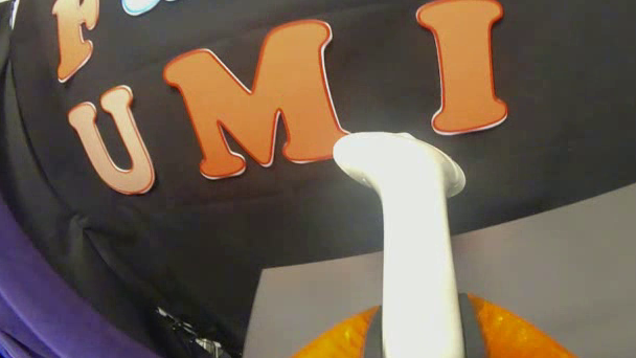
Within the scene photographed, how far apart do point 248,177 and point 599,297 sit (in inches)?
27.50

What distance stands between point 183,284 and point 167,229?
0.802ft

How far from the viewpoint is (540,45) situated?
0.54 metres

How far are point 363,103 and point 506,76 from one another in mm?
304

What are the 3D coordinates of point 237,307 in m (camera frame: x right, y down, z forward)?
(-0.282, 0.455, 1.010)

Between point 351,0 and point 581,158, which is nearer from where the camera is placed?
point 351,0

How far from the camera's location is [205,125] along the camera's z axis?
0.72 meters

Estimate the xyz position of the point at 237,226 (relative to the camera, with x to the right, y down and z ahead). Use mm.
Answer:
(-207, 134, 844)

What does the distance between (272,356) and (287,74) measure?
55.0 cm

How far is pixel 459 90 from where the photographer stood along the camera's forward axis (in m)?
0.63

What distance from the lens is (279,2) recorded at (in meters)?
0.58

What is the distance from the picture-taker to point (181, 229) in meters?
0.88

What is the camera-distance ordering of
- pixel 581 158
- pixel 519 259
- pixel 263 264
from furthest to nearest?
1. pixel 263 264
2. pixel 581 158
3. pixel 519 259

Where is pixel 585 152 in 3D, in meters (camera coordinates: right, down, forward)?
(0.621, -0.071, 0.627)

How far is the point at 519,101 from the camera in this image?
611mm

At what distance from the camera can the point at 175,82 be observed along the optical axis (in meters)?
0.68

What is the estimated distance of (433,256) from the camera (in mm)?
122

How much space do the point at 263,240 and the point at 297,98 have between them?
16.27 inches

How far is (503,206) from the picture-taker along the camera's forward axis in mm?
739

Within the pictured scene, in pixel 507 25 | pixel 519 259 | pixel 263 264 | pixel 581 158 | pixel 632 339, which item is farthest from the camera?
pixel 263 264

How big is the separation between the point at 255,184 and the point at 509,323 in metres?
0.71

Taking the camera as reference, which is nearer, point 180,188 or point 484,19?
point 484,19

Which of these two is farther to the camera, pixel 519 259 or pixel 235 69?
pixel 235 69
